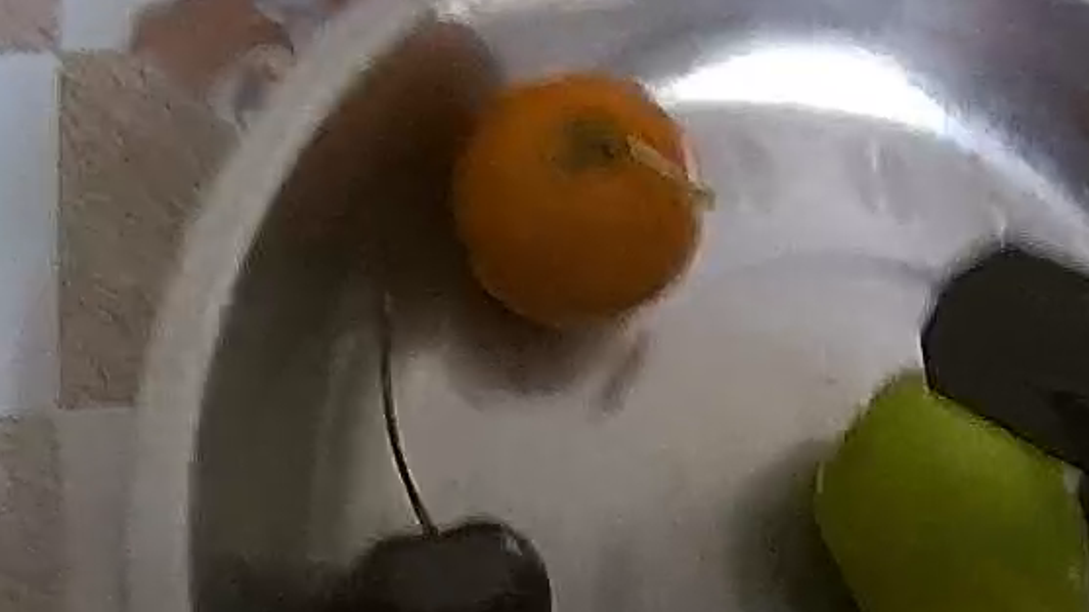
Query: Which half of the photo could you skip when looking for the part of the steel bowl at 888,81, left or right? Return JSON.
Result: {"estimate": "left"}
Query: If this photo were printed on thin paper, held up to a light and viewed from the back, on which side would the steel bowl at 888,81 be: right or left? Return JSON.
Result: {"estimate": "left"}
